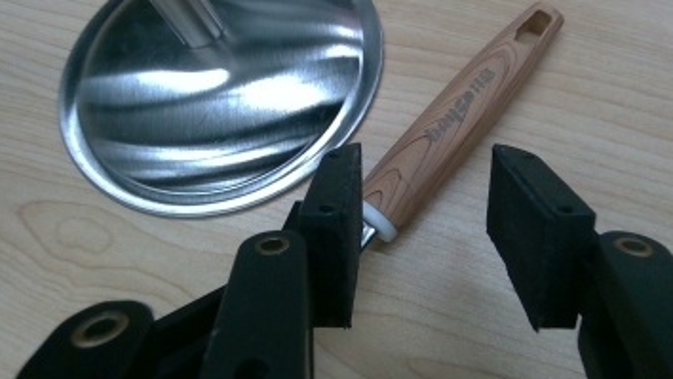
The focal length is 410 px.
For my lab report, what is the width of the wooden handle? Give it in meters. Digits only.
0.021
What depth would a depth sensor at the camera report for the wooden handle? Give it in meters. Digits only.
0.141
